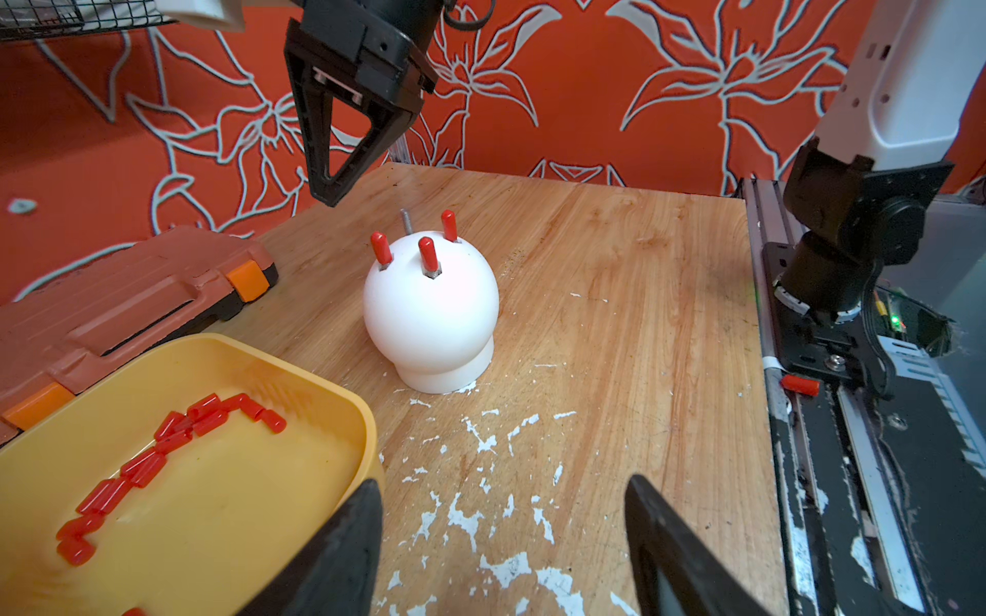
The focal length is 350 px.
Alignment to the yellow tray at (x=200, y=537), two components please: lateral and vertical. Left by 20.7 centimetres, then down by 15.9 centimetres.
If I wanted my jaws lined up with the tiny red plastic tube sleeve at (x=802, y=386), how far would I slide sideways? Right by 25.2 centimetres.
What is the forward (approach-axis) distance from the jaw tips to the yellow tray? Roughly 8.1 centimetres.
